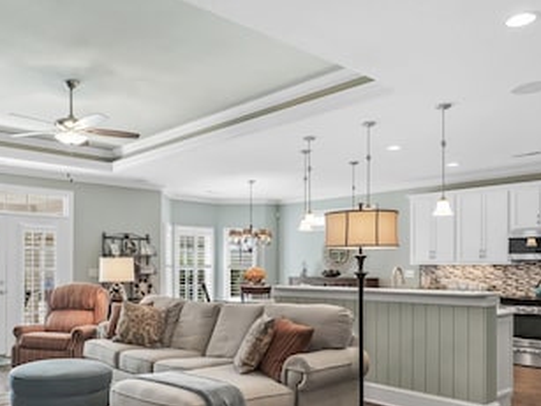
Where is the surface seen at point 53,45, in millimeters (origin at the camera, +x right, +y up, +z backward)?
(-1590, 1141, -3891)

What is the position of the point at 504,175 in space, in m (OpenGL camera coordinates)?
(3.18, 0.33, -7.86)

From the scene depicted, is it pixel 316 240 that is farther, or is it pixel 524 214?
pixel 316 240

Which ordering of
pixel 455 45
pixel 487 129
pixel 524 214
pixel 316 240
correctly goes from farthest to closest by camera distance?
pixel 316 240
pixel 524 214
pixel 487 129
pixel 455 45

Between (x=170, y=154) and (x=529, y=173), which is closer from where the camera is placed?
(x=170, y=154)

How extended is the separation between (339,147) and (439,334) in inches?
98.2

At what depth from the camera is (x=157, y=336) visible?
477 centimetres

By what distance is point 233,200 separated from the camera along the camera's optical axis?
10.5 m

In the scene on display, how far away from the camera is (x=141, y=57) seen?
4215 mm

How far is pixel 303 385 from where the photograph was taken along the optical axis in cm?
337

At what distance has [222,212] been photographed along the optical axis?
10552mm

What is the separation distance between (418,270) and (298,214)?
276 centimetres

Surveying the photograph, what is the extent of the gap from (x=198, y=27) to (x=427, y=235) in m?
5.83

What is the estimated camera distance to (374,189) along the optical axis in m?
9.24

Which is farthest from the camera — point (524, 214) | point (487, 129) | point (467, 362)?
point (524, 214)

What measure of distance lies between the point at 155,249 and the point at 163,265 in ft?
3.37

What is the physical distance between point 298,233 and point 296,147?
182 inches

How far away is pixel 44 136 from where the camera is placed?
6.38 m

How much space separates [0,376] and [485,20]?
216 inches

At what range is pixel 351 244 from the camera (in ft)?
12.0

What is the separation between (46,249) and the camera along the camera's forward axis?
7.15 meters

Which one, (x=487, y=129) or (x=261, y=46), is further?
(x=487, y=129)

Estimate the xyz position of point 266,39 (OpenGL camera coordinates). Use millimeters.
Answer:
(-46, 1153, -4011)
